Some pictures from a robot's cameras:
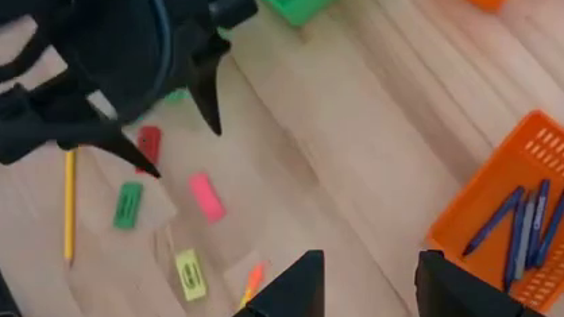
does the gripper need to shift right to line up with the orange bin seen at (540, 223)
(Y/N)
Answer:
Y
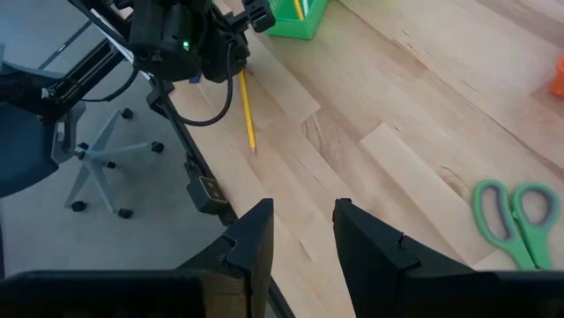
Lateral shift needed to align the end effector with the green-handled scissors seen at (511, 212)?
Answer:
Right 0.236 meters
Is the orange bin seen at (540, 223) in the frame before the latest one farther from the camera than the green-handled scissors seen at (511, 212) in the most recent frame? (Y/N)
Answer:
Y
